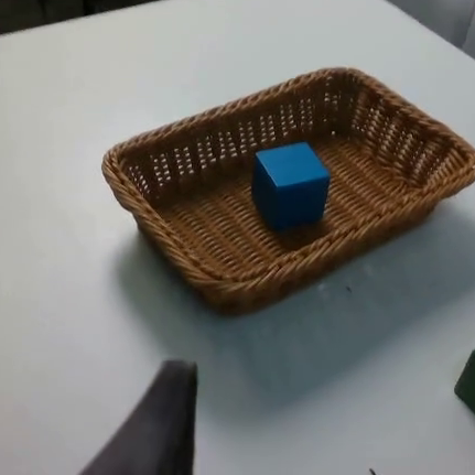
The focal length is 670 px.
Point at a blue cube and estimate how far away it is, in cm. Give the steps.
Pixel: (290, 184)
Opposite edges: (282, 146), (300, 225)
Apparent span = sqrt((300 - 282)^2 + (225 - 146)^2) = 81 px
Real span: about 7.1 cm
Distance = focal length * real span / apparent span = 670 * 7.1 / 81 = 58.7 cm
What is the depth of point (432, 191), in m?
0.560
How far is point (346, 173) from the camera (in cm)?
65.9
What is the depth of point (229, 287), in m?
0.468
